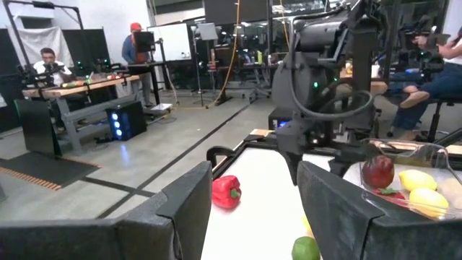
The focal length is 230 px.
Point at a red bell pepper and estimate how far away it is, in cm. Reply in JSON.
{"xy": [225, 185], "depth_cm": 52.9}
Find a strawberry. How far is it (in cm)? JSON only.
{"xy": [387, 192], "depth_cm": 50.5}
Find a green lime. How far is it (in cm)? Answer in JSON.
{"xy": [300, 248], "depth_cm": 37.2}
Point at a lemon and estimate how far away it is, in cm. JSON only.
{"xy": [427, 198], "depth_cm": 45.5}
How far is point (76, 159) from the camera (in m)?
2.81
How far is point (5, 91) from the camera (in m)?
3.34
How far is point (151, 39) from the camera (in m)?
3.58
